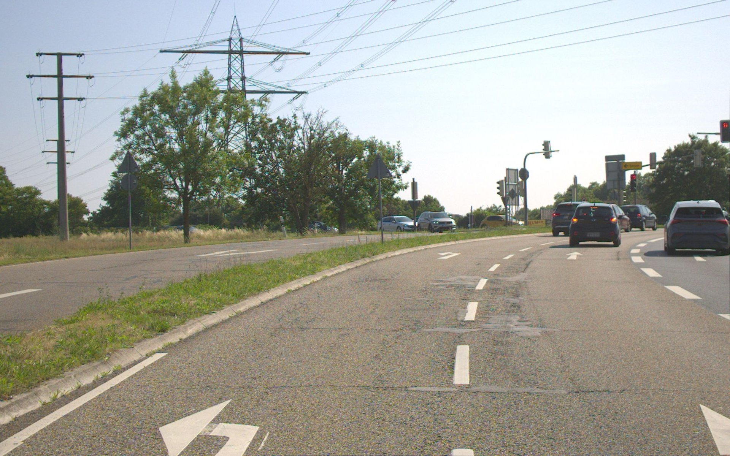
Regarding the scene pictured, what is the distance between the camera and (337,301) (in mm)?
19866

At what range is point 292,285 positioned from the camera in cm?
2217

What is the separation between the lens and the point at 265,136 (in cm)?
6757

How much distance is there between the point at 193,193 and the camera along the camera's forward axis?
177 ft

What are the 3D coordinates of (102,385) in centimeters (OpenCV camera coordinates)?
(-218, 135, 1091)

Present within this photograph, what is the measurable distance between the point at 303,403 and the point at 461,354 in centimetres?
355

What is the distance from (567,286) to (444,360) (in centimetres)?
1120

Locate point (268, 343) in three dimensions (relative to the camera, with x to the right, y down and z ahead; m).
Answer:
(-1.03, 1.31, 14.28)

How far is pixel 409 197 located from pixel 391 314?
187 ft

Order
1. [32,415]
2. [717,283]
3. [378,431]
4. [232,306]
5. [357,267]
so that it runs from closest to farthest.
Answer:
[378,431]
[32,415]
[232,306]
[717,283]
[357,267]

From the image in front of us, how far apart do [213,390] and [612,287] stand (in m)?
14.2

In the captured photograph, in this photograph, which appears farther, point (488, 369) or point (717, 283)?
point (717, 283)

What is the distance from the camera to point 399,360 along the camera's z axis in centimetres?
1278

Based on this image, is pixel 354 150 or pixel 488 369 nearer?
pixel 488 369

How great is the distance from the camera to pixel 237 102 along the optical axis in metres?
55.2

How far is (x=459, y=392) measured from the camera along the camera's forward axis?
10571mm

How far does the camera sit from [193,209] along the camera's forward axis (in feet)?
178

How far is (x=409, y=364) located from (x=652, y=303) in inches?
332

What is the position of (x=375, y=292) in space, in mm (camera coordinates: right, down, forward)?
(209, 1163, 22156)

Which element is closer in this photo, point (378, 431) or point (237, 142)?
point (378, 431)

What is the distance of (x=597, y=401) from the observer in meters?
10.2

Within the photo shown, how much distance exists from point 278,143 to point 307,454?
60.6m

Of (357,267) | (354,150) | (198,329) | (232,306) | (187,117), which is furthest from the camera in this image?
(354,150)
